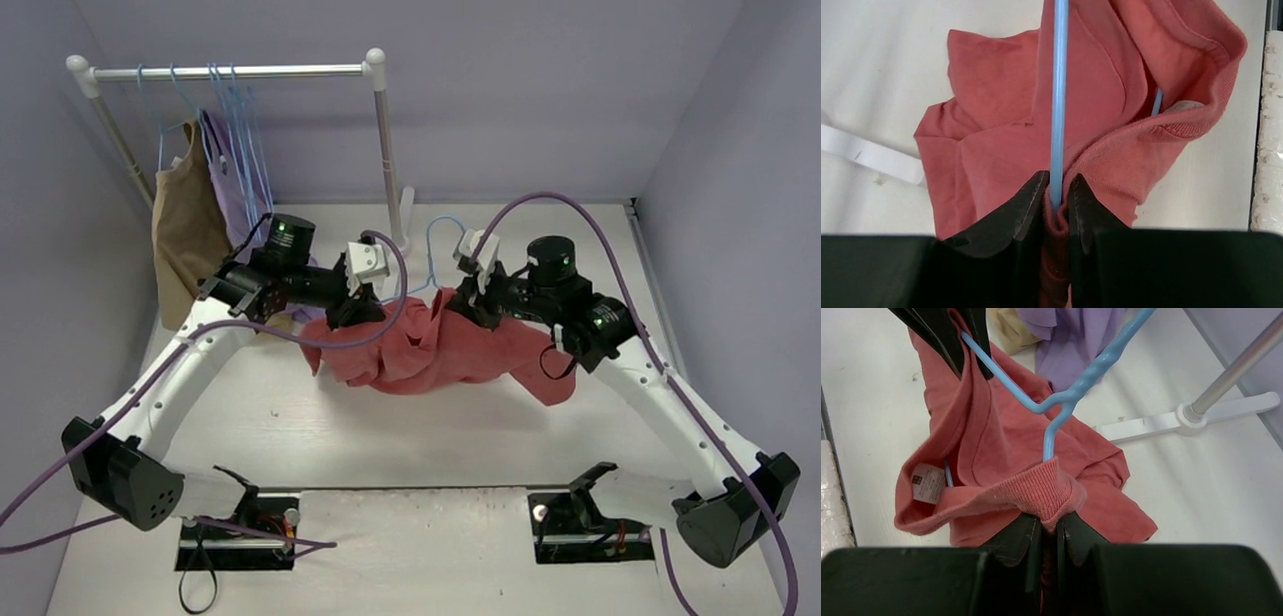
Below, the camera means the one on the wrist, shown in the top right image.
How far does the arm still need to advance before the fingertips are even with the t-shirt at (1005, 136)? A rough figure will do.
149 mm
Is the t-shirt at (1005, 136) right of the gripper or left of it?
left
